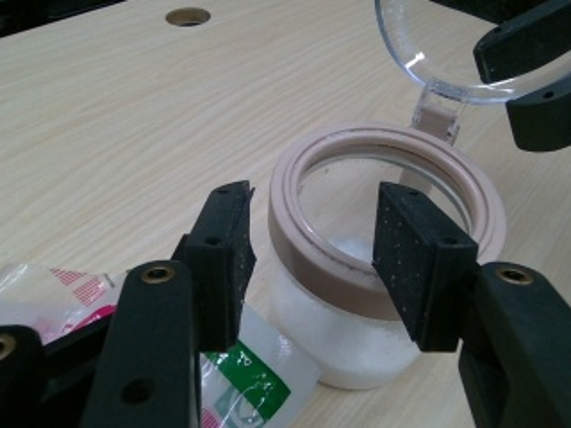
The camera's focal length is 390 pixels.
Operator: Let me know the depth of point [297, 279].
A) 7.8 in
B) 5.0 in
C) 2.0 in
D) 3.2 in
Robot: B
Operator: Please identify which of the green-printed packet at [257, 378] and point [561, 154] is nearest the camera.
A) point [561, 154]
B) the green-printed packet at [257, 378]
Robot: B
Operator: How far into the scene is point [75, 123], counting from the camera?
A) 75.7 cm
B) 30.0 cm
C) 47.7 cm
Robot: B
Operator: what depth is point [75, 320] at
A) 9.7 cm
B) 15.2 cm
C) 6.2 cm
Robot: B
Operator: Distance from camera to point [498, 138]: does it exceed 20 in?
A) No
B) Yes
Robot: A
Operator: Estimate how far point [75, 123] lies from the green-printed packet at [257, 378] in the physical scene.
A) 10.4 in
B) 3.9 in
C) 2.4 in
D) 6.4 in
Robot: A
